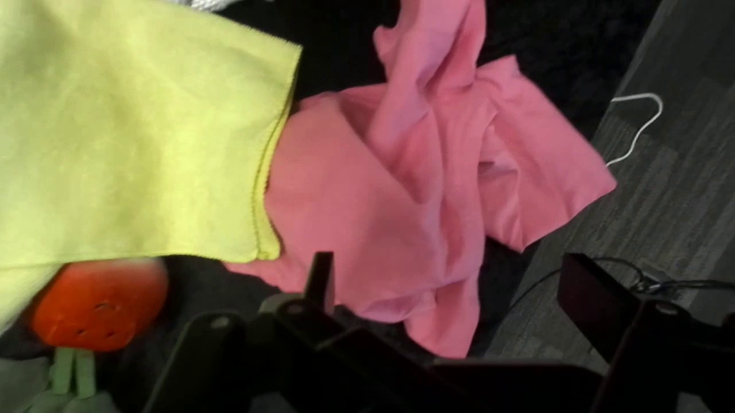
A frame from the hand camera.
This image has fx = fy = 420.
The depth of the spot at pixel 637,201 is 121.5 cm.
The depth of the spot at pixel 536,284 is 124.7 cm.
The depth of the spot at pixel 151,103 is 26.5 cm.
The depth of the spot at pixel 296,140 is 24.5 cm.
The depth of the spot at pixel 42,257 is 22.2 cm.
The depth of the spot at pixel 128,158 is 26.0 cm.
